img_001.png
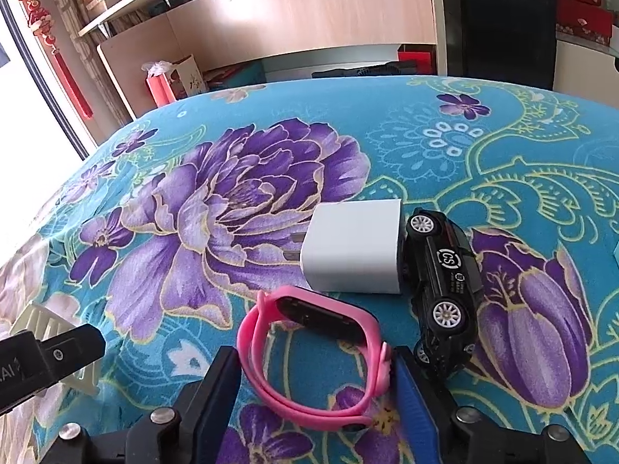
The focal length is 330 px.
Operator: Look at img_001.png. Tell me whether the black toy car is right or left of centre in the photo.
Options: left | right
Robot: right
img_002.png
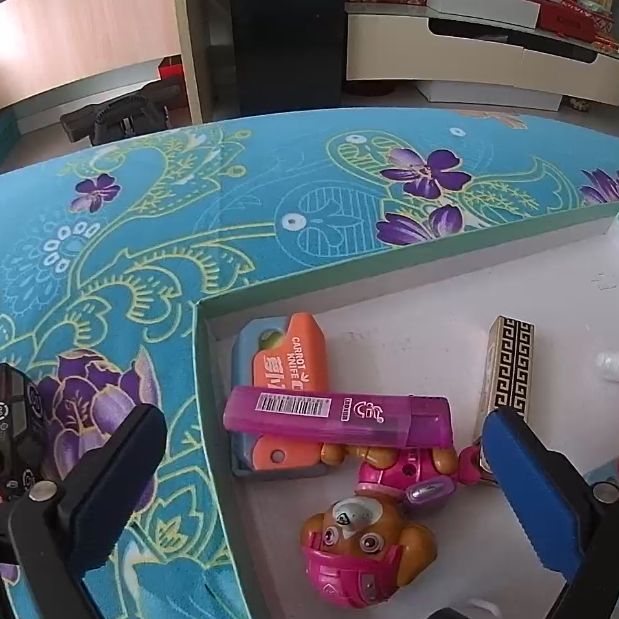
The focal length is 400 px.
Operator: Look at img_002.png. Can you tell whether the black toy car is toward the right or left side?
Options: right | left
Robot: left
